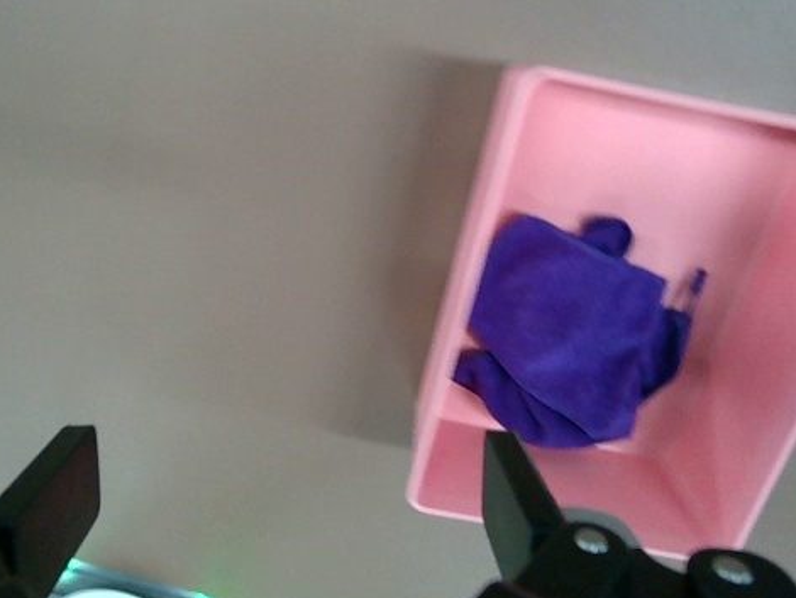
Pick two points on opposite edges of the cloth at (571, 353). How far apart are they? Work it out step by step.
Physical size ≈ 18.9 cm
Opposite edges: (545, 446), (610, 218)
Size in the image = sqrt((610 - 545)^2 + (446 - 218)^2) = 237 px
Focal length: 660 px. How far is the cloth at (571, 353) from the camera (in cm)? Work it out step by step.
Depth = focal length * physical size / size in the image = 660 * 18.9 / 237 = 52.6 cm
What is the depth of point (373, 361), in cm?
55.1
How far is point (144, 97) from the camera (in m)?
0.483
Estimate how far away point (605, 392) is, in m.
0.512
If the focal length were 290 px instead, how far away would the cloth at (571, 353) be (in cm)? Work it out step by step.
Depth = focal length * physical size / size in the image = 290 * 18.9 / 237 = 23.1 cm
